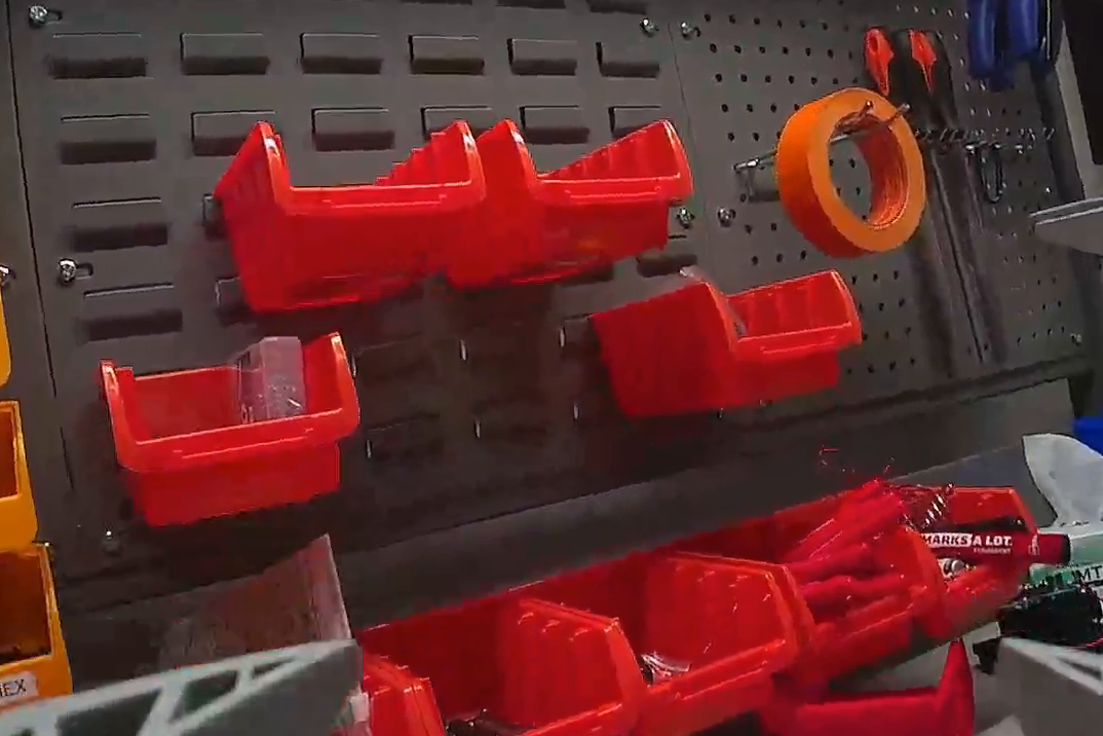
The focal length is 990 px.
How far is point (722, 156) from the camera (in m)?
0.789
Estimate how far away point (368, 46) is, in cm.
63.8
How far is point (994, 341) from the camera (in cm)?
92.7
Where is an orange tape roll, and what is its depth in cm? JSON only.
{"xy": [853, 110], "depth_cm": 70.3}
